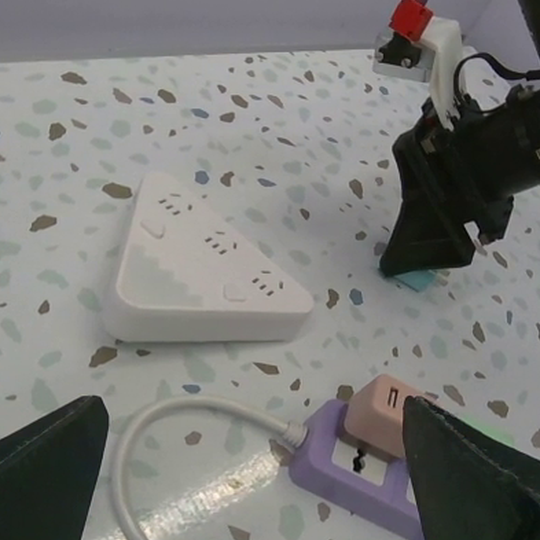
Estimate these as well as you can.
Should someone who says the purple power strip at pixel (385,504) appears left of the gripper in the wrist camera view be corrected? Yes.
Which way should the wrist camera pan, right or left, to bring the white power strip at pixel (188,282) to the middle of the image? Left.
If you scatter-plot the objects' pixel coordinates on matplotlib's default y-up axes without inverting them, which of the white power strip at pixel (188,282) or the purple power strip at pixel (385,504) is plotted higher? The purple power strip.
I want a half-size crop that includes the white power strip at pixel (188,282). Which half do I discard, left or right? Right.
